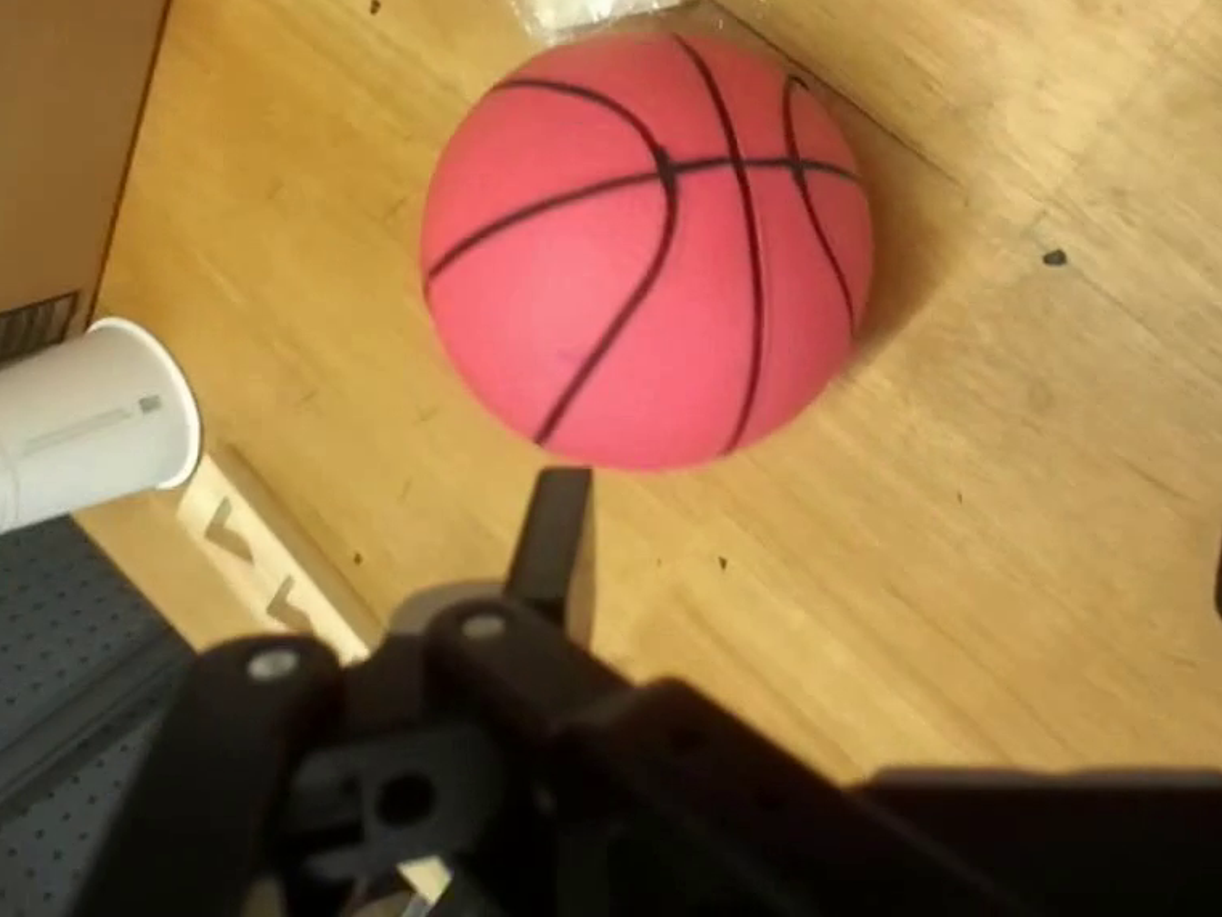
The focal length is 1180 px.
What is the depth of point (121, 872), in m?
0.08
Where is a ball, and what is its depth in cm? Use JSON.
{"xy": [646, 214], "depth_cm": 25.6}
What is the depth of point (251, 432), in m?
0.54
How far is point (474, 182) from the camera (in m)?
0.27
